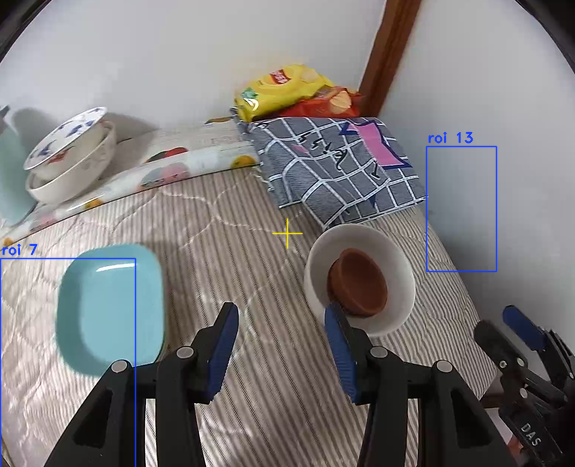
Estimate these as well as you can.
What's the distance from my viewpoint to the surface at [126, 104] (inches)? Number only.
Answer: 12.5
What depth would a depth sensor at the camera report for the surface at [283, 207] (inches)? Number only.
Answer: 12.4
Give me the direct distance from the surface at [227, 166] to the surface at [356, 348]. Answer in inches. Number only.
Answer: 12.3
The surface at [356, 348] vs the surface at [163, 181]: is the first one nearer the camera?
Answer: yes
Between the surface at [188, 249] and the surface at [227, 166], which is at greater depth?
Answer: surface at [227, 166]
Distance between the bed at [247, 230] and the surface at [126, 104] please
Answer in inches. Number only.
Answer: 14.6
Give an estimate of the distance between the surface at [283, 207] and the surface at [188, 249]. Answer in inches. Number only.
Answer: 5.5
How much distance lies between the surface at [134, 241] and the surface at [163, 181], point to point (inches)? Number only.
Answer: 3.9
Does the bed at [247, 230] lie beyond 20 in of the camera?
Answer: no
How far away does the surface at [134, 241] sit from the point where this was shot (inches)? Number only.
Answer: 9.8
